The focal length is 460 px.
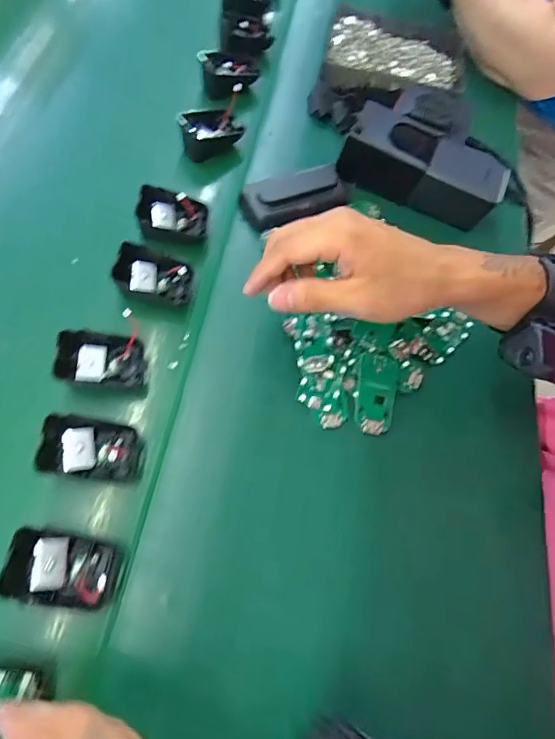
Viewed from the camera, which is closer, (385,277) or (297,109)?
(385,277)

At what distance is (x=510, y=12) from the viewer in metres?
0.523

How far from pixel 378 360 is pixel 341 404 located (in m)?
0.052

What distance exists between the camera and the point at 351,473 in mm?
435

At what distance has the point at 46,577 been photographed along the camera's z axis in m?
0.313

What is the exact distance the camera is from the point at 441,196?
0.453 metres

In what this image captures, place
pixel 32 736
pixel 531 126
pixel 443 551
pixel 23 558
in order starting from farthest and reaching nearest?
pixel 531 126
pixel 443 551
pixel 23 558
pixel 32 736

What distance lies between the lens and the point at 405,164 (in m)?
0.433

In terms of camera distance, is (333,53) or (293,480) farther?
(333,53)

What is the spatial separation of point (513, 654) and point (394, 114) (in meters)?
0.467

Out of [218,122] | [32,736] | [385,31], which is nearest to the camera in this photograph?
[32,736]

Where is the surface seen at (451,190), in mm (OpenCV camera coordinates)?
(166, -177, 445)

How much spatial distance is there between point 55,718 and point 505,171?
21.59 inches

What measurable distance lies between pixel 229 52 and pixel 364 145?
231 mm

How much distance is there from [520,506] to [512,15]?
0.546 meters

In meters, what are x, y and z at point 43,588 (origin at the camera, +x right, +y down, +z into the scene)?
(-0.157, 0.143, 0.311)

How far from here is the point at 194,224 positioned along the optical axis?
42.7 centimetres

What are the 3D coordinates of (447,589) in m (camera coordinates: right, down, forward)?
(0.131, 0.169, 0.407)

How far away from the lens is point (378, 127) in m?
0.435

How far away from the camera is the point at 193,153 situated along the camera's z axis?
45.6cm

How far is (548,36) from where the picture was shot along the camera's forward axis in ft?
1.739

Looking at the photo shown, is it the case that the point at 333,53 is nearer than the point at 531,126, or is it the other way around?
the point at 333,53

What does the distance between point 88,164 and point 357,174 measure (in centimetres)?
85.8
